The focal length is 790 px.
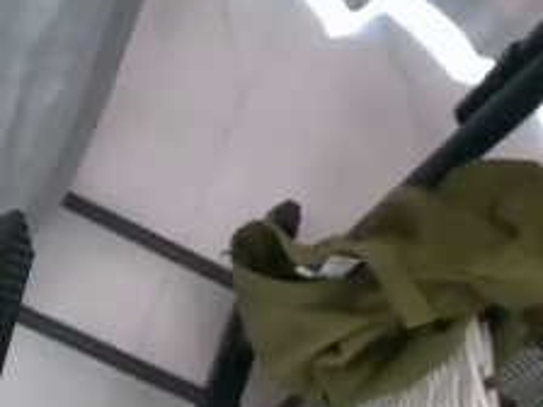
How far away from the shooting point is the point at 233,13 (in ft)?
3.52

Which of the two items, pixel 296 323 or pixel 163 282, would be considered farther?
pixel 163 282

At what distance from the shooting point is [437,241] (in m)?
0.36

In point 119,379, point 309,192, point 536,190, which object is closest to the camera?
point 536,190

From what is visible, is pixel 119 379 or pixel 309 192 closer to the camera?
pixel 119 379

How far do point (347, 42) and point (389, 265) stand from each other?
0.82 metres

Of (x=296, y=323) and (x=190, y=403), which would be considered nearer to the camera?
(x=296, y=323)

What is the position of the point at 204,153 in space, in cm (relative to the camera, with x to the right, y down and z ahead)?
(-8.0, -5.9, 94.6)

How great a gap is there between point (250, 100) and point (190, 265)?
255mm

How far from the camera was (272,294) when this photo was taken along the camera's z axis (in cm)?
48.8

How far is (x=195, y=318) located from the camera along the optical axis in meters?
0.84

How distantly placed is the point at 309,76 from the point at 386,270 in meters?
0.75

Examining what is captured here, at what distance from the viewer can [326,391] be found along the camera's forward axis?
18.54 inches

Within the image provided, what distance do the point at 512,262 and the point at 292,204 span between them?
58.5cm

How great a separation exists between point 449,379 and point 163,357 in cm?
45.1

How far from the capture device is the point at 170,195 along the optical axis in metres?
0.90

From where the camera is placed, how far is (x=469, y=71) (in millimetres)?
1162

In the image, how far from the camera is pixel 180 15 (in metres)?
1.03

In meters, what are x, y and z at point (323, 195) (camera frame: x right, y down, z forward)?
(0.065, -0.010, 0.989)

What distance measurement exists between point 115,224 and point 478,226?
0.56 meters

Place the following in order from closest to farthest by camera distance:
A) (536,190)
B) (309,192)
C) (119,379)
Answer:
(536,190) → (119,379) → (309,192)

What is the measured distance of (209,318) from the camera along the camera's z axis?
2.791 feet

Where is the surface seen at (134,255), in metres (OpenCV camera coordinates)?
(-0.148, 0.056, 0.846)
